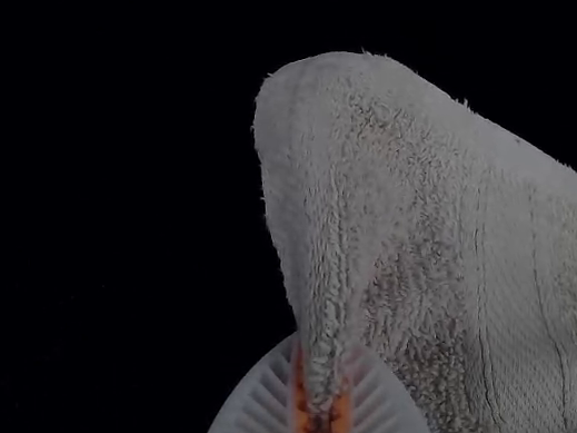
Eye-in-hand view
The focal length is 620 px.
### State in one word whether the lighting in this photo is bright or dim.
Dim

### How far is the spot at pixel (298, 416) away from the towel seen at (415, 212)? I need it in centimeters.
6

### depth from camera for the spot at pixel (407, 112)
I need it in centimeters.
15

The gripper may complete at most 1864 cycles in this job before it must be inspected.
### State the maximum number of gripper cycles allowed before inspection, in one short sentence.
The gripper may complete at most 1864 cycles before inspection.

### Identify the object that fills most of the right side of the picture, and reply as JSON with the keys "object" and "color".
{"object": "towel", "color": "light grey"}

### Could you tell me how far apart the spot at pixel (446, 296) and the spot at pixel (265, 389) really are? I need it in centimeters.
6

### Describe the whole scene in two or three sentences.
A pale grey or white towel with a looped, fuzzy texture is pinched in a gripper at the bottom of the picture. The gripper has whitish ribbed fingers with orange between them. The background is almost entirely black.

